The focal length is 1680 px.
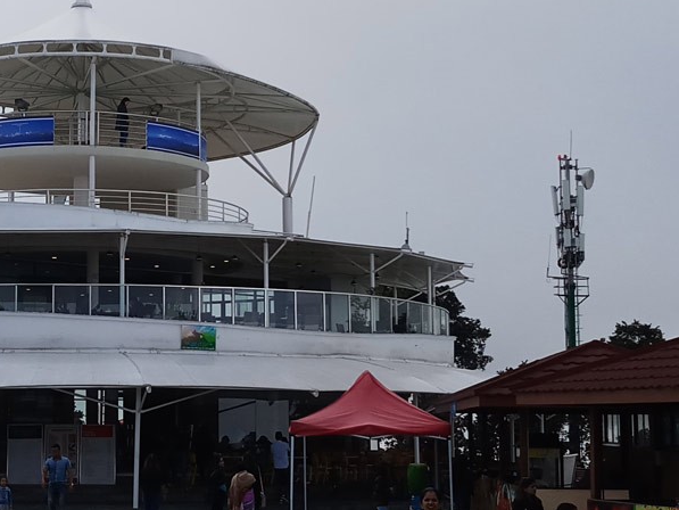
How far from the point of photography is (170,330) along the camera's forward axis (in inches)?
1288

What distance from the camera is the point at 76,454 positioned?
3269cm

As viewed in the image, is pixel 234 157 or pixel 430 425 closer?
pixel 430 425

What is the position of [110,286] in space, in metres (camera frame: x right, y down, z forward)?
(-4.50, 0.62, 32.86)

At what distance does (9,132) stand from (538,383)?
19327 mm

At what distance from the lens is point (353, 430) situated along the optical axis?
75.3 ft

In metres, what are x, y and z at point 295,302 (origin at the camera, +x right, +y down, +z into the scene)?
(-0.91, 0.96, 34.39)

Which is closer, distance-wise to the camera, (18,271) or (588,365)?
(588,365)

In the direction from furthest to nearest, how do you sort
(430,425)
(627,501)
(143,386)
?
(143,386) > (430,425) > (627,501)

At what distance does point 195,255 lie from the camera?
36.6 metres

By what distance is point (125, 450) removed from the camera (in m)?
35.1

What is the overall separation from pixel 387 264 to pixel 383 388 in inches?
531

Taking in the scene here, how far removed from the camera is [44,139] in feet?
125

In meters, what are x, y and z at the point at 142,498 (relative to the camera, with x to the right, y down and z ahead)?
(-3.74, 4.64, 31.82)

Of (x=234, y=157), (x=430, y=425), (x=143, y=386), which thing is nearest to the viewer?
(x=430, y=425)

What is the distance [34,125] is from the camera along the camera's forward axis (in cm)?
3808

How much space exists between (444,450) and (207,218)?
812 centimetres

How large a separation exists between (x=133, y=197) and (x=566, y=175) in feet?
41.9

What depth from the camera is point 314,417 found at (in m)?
23.5

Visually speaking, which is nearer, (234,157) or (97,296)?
(97,296)

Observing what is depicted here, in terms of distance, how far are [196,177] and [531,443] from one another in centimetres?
1390

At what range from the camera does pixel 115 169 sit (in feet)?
128

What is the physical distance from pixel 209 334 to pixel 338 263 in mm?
6382
